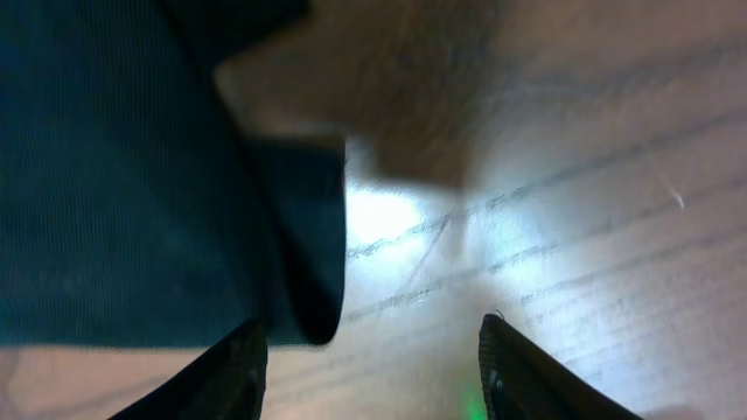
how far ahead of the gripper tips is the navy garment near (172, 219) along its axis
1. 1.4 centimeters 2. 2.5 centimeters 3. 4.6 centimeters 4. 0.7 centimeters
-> 2
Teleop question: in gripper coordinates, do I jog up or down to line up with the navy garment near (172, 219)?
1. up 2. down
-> 1
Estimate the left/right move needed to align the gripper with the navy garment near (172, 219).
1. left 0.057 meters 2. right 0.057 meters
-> 1
